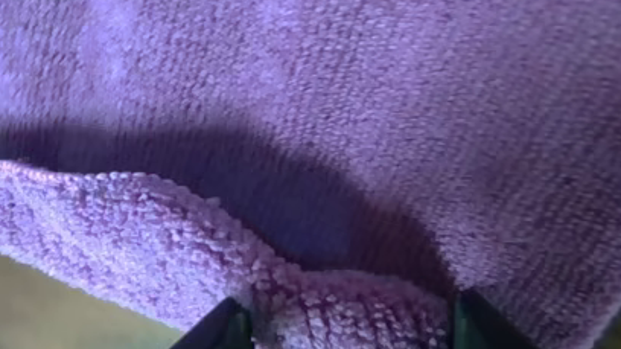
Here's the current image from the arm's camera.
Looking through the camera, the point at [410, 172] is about 4 inches away.
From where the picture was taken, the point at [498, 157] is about 3 inches away.
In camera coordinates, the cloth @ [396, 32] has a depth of 3 inches.
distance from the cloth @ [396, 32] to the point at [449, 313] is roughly 2 inches
